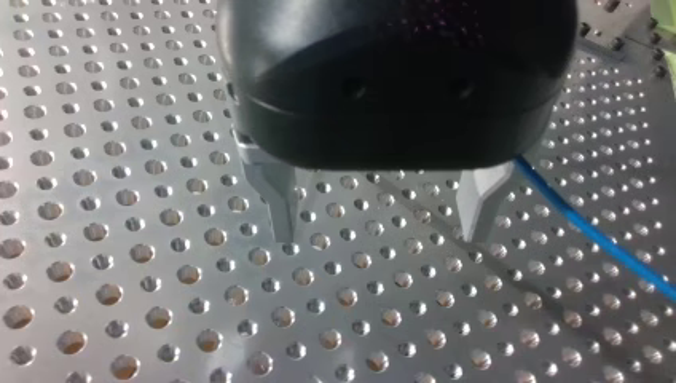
Judging by eye, point (573,286) is 9.4 in from the camera.
In this image, the depth of point (444,265) is roughly 8.9 in.
The z-distance from the camera to point (652,267) is 10.2 in.
The depth of point (520,211) is 10.2 in.
Point (378,294) lies at roughly 8.1 in from the camera.
The range from the camera to point (126,257) is 7.4 in.
Judging by eye, point (437,343) is 7.9 in from the camera.
